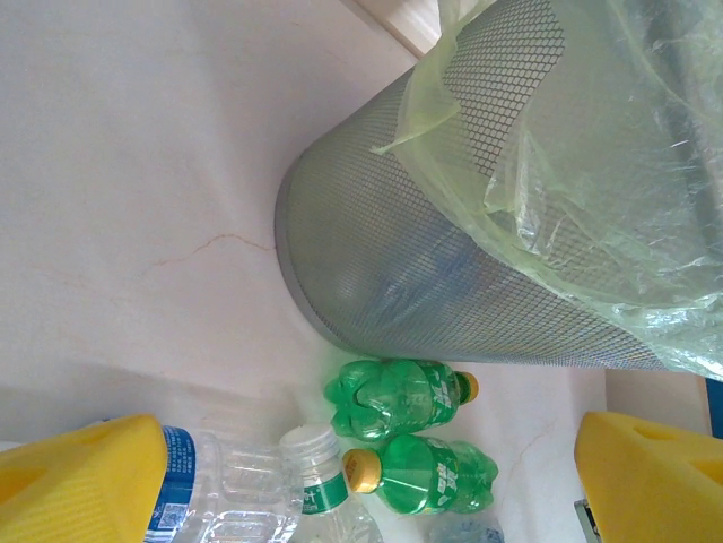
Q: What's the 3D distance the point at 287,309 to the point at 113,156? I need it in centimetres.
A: about 16.2 centimetres
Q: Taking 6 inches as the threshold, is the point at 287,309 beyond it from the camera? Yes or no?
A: yes
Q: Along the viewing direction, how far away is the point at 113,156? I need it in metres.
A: about 0.287 metres
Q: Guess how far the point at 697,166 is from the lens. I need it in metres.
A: about 0.132 metres
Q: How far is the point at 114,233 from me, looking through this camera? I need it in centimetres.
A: about 28.0 centimetres
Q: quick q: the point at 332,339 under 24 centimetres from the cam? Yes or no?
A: no
